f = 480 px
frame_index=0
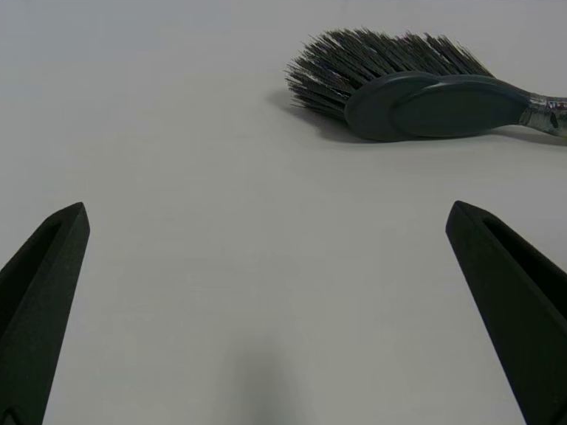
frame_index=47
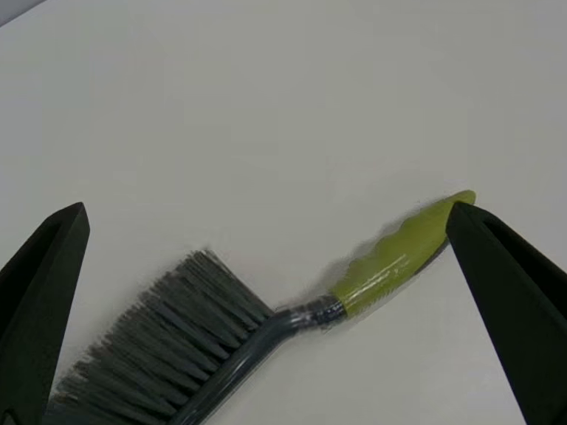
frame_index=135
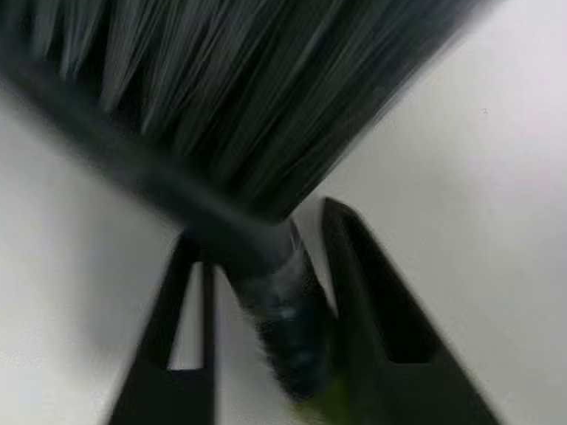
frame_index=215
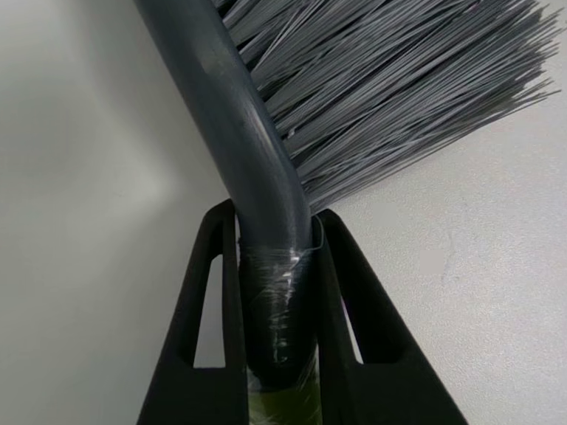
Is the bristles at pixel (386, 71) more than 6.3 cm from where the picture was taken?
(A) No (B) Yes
B
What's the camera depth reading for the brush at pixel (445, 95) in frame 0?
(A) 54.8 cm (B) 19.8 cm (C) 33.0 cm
C
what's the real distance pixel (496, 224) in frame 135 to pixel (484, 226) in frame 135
0.4 cm
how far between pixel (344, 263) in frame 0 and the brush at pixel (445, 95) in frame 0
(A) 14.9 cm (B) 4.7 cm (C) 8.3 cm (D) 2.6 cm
A
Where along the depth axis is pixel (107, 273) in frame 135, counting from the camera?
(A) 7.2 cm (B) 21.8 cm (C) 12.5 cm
C
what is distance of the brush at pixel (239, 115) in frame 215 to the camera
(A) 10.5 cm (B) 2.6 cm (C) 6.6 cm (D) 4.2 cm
A
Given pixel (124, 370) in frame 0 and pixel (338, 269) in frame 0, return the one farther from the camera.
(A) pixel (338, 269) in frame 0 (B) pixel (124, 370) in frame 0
A
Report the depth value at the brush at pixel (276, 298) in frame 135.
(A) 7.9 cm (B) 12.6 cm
B
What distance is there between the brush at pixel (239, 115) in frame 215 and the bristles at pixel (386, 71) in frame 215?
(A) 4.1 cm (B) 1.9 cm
A
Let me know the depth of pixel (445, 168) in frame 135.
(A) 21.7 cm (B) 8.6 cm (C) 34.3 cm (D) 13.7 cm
D
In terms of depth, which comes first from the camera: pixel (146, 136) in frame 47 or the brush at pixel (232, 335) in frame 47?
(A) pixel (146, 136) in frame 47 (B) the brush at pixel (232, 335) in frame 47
B
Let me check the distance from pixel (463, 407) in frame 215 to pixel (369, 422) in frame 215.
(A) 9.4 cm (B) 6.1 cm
A
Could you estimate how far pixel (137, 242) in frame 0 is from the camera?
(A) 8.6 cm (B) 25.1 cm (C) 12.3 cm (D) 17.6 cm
B
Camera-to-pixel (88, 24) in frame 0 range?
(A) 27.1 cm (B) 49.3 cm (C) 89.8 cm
B
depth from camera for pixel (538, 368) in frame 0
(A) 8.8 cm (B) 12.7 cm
A
